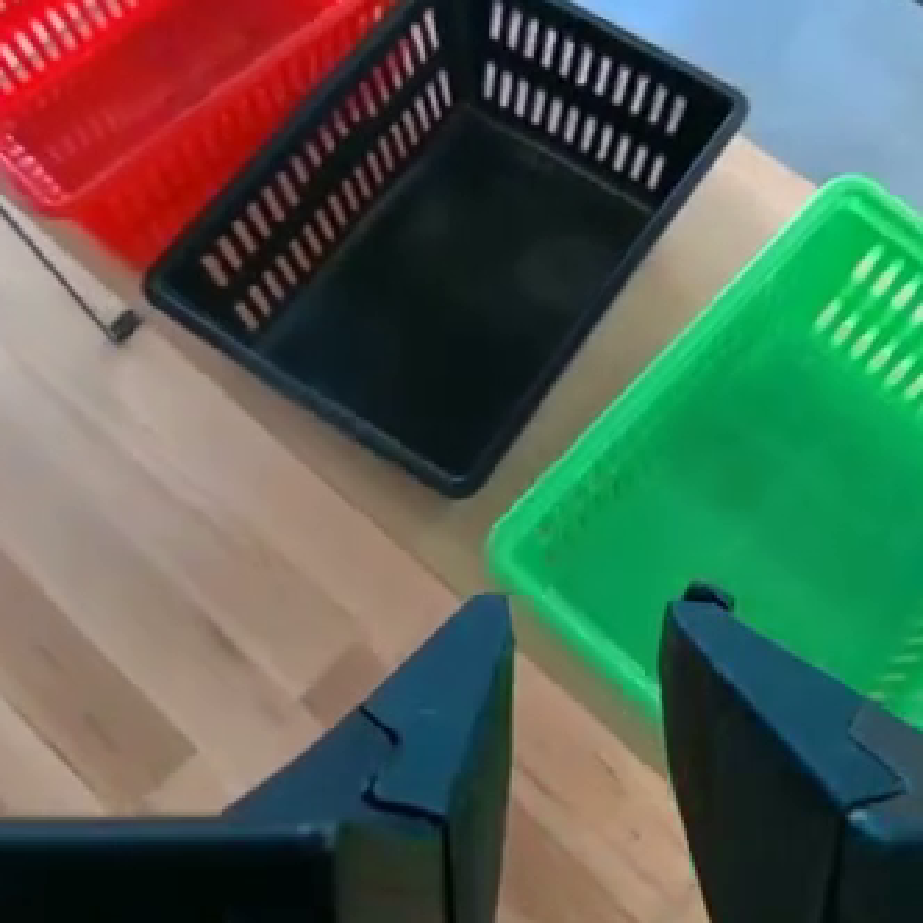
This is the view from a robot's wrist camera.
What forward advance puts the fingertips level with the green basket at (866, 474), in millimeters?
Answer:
176 mm
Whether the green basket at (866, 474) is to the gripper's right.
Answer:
Yep
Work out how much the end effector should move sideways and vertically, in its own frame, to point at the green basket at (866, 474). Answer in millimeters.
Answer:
Right 106 mm, down 45 mm
